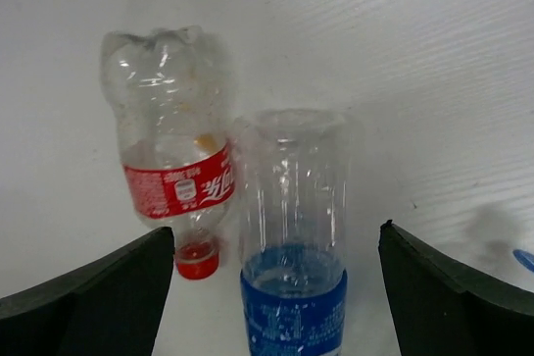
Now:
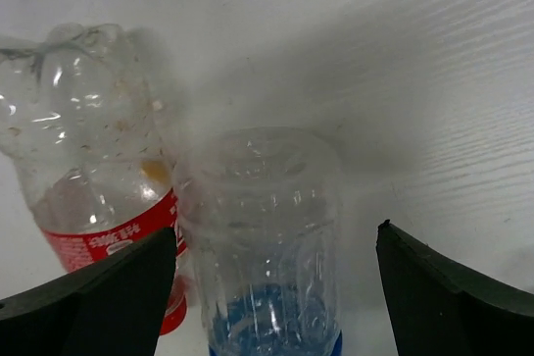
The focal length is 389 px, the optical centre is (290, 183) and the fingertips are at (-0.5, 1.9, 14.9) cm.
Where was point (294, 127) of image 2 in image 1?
[319, 107]
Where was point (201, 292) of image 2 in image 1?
[236, 245]
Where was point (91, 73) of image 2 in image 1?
[185, 55]
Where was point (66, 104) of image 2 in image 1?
[166, 73]
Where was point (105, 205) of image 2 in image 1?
[178, 151]
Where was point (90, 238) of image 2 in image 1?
[165, 174]
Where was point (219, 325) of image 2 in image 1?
[253, 266]
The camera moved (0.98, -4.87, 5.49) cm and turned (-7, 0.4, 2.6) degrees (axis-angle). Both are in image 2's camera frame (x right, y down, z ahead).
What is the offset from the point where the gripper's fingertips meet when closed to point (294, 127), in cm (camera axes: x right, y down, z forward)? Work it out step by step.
In image 1: (319, 107)
Lens distortion: small
Corrected for the turn = (319, 107) rotated by (7, -0.4, -2.6) degrees = (312, 55)
Shift in y = 55 - 127 = -72 px
Pixels from centre = 55 - 183 = -128 px
Depth = (focal length * move down - pixels from centre * move ahead) / shift = (389 * (-4.87) - (-128) * 5.49) / (-72) = (-1894.43 - (-702.72)) / (-72) = -1191.71 / (-72) = 16.6 cm
Right of the camera = (x - centre x) * depth / focal length = (294 - 290) * 16.6 / 389 = 0.2 cm
Down from the camera = (y - centre y) * depth / focal length = (127 - 183) * 16.6 / 389 = -2.4 cm
From the fingertips = (right, down, depth) - fingertips = (0.2, -2.4, 16.6) - (-0.5, 1.9, 14.9) = (0.7, -4.3, 1.7) cm
If I closed now, would that point be between the fingertips? no
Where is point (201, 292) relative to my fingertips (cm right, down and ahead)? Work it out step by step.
In image 1: (236, 245)
Lens distortion: small
Corrected for the turn = (236, 245) rotated by (7, -0.4, -2.6) degrees = (236, 199)
Shift in y = 199 - 292 = -93 px
Pixels from centre = 199 - 183 = 16 px
Depth = (focal length * move down - pixels from centre * move ahead) / shift = (389 * (-4.87) - 16 * 5.49) / (-93) = (-1894.43 - 87.84) / (-93) = -1982.27 / (-93) = 21.3 cm
Right of the camera = (x - centre x) * depth / focal length = (201 - 290) * 21.3 / 389 = -4.9 cm
Down from the camera = (y - centre y) * depth / focal length = (292 - 183) * 21.3 / 389 = 6.0 cm
From the fingertips = (right, down, depth) - fingertips = (-4.9, 6.0, 21.3) - (-0.5, 1.9, 14.9) = (-4.4, 4.1, 6.4) cm
If I closed now, would that point be between the fingertips? no
